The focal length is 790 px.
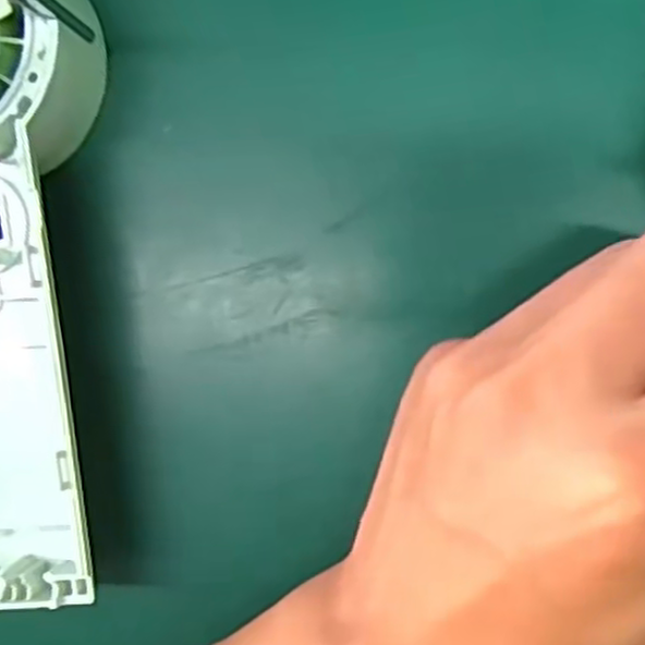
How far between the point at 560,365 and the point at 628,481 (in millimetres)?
24

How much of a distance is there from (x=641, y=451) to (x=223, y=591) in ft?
0.454

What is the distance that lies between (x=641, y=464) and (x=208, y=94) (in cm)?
16.1

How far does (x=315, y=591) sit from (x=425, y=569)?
0.136ft

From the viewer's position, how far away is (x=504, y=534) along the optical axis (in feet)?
0.460

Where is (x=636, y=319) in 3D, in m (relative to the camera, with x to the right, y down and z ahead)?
(0.056, 0.000, 0.137)

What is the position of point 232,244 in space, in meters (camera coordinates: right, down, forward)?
(-0.024, -0.020, 0.221)

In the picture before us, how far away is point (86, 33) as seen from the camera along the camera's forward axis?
21.3 cm

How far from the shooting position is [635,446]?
12.6cm

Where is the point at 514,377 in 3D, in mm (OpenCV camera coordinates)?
(35, 10, 141)

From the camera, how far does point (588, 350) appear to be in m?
0.138

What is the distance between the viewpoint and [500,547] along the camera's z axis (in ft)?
0.463

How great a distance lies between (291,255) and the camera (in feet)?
0.722

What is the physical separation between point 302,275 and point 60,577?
0.101 m

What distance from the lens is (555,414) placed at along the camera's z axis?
13.5 centimetres

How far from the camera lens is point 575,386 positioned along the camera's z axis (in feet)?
0.445

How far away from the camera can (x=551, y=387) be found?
0.137 metres
